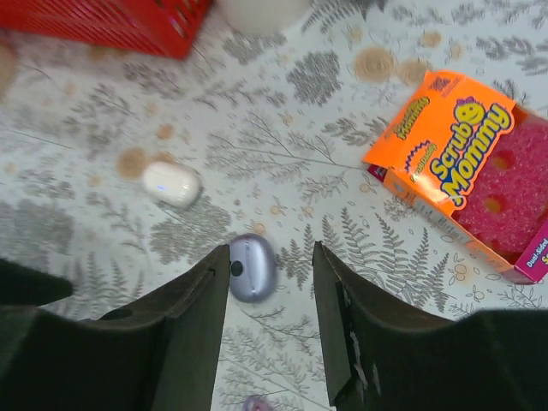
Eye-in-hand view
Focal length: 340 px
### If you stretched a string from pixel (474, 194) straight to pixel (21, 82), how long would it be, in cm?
Somewhere around 58.0cm.

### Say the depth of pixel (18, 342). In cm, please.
3.3cm or so.

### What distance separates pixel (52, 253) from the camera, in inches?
Approximately 15.6in.

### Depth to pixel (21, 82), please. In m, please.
Around 0.472m.

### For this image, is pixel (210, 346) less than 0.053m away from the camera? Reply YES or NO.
NO

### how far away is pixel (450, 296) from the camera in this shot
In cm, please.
Around 27.8cm.

